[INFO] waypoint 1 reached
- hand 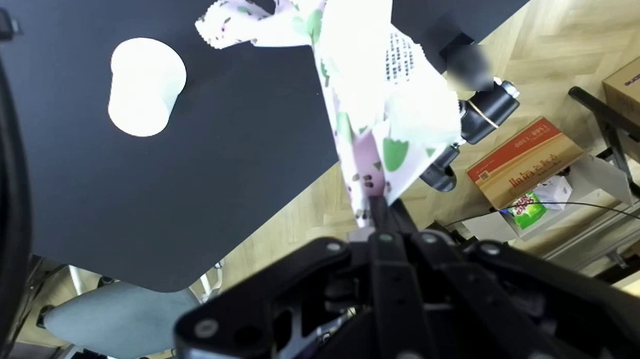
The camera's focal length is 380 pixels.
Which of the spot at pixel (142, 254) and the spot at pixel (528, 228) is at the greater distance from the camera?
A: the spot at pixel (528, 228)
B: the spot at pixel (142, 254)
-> A
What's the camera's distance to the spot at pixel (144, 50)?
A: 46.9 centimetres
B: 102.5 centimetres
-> A
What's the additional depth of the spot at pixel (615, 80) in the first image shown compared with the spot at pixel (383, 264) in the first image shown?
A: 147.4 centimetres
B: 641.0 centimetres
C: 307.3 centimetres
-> A
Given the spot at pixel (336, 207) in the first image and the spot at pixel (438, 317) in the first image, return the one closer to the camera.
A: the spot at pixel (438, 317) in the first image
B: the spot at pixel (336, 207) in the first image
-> A
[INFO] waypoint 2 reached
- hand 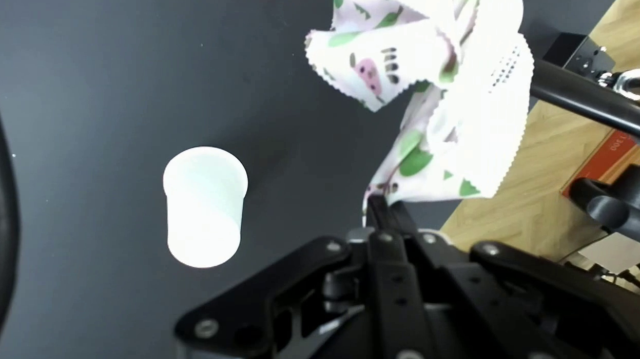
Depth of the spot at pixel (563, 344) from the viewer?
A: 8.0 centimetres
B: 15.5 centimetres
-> A
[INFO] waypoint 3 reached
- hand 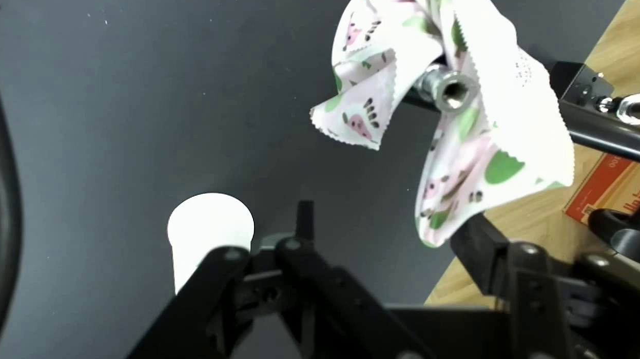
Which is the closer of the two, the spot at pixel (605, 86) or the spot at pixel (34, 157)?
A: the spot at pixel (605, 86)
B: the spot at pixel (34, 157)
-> B
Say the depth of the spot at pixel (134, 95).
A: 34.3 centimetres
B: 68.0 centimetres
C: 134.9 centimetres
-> A
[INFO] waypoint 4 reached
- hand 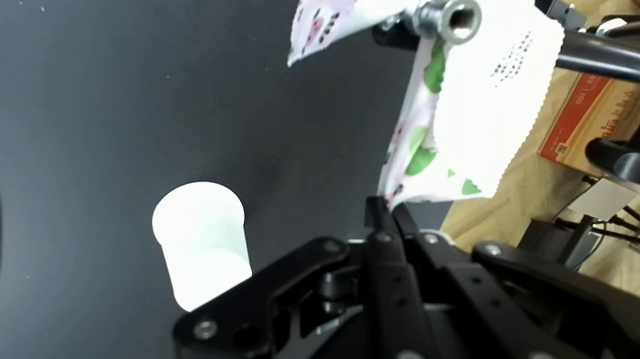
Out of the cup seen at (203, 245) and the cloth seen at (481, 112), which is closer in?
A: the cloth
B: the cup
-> A
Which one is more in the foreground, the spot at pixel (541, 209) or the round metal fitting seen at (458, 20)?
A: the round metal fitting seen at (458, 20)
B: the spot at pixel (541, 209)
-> A
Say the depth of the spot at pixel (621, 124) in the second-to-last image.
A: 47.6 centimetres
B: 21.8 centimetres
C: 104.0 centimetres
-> B
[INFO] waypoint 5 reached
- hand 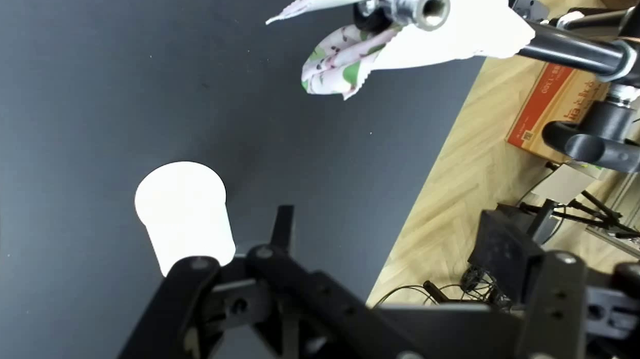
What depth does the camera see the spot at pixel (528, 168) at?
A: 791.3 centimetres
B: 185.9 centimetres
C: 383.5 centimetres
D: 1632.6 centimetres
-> B
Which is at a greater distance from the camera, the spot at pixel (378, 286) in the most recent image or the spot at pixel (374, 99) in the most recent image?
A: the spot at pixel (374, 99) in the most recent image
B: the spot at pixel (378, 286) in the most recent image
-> B
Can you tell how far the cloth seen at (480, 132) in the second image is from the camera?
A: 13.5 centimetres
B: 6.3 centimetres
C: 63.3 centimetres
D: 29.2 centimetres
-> A
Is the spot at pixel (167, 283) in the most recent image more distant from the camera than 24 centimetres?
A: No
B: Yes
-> A
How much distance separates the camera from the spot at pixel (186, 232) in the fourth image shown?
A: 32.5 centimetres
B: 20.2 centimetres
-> A
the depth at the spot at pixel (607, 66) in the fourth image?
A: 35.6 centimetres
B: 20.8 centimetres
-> B
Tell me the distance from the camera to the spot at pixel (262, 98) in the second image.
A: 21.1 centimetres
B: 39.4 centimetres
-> B
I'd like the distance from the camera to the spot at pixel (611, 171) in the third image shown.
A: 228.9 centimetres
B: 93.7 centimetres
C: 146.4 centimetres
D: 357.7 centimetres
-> C
